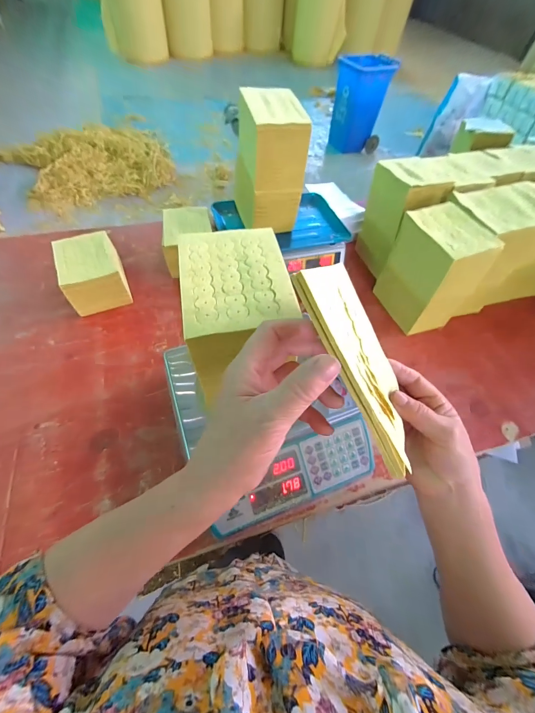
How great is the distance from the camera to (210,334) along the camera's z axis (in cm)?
27.4

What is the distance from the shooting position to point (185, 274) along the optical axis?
0.317 meters

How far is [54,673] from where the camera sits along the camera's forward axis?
20.3 cm

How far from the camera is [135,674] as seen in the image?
188mm

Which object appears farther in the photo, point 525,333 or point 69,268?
point 525,333

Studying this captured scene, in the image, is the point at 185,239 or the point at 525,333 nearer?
the point at 185,239

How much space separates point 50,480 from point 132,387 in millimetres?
203

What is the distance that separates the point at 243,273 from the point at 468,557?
372mm

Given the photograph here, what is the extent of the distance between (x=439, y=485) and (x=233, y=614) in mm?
215

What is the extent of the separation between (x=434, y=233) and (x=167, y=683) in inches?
28.22

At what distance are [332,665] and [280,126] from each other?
0.761m

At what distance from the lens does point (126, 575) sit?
0.709 feet

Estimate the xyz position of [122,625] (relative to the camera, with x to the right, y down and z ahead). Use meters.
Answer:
(-0.128, 0.238, 0.253)

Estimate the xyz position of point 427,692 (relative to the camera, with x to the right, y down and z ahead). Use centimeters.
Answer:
(11.0, 23.3, 19.8)

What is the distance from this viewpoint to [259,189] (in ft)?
2.094

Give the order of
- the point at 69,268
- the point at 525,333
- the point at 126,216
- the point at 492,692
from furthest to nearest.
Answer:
the point at 126,216, the point at 525,333, the point at 69,268, the point at 492,692

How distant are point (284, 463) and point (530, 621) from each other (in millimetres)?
308

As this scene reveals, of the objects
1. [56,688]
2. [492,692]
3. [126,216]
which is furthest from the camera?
[126,216]

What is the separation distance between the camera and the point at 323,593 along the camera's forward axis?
277 millimetres

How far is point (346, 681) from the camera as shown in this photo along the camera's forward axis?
19.2 centimetres

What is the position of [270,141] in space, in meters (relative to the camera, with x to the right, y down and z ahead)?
(0.007, -0.433, 0.577)

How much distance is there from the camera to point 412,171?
2.275 ft

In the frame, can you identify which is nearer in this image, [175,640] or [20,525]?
[175,640]
